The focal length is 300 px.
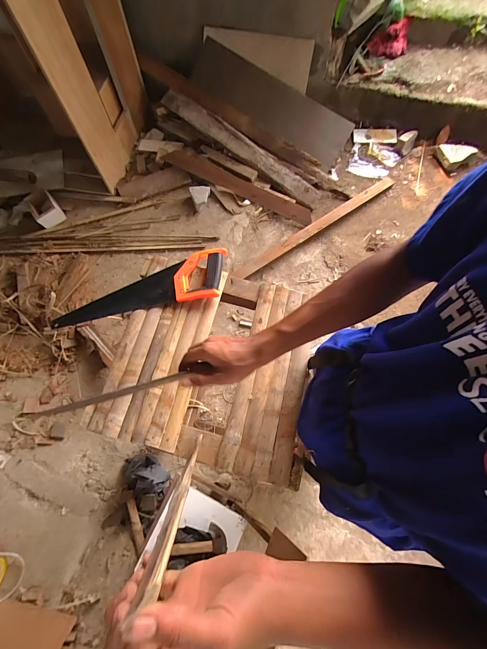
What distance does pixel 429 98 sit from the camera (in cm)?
170.5

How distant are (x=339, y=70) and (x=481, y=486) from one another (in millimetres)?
2198

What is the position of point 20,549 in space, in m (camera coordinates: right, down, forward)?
(-0.834, 0.844, 1.128)

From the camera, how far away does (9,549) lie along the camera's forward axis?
113.2cm

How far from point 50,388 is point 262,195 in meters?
1.44

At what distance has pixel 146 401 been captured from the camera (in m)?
0.62

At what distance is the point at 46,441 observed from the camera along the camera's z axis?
1.26 meters

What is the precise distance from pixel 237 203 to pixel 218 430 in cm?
120.8

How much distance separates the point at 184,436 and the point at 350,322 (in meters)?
0.40

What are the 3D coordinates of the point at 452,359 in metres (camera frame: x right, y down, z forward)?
(0.157, 0.027, 0.226)

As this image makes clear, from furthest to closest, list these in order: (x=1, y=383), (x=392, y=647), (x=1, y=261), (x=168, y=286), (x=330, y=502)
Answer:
(x=1, y=261) > (x=1, y=383) > (x=168, y=286) > (x=330, y=502) > (x=392, y=647)

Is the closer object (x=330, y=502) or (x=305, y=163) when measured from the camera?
(x=330, y=502)

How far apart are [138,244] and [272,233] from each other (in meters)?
0.73

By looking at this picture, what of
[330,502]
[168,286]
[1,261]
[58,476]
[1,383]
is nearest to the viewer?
[330,502]

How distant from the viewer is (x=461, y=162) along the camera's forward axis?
1755mm

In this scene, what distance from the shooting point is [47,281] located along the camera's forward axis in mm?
1563

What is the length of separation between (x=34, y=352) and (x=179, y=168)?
1.21 meters

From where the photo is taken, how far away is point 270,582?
238 millimetres

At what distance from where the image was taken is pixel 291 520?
1.19 m

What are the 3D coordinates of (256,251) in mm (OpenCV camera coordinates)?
(68, -398, 1632)

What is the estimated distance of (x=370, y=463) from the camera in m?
0.35

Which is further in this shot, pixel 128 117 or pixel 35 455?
pixel 128 117

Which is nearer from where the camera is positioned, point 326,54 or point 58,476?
point 58,476
